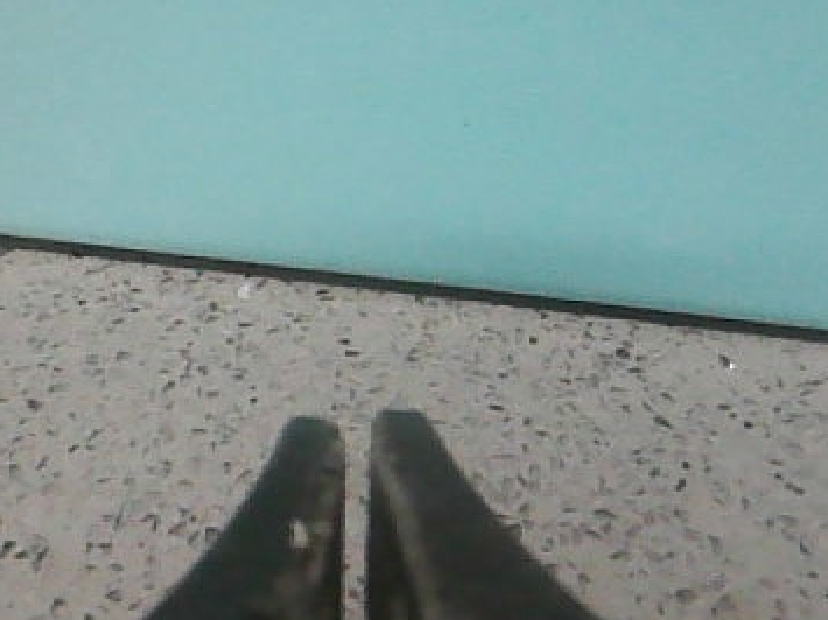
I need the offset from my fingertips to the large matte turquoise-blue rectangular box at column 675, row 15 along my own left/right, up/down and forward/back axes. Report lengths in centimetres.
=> 4.9 cm right, then 4.1 cm up, then 7.4 cm forward
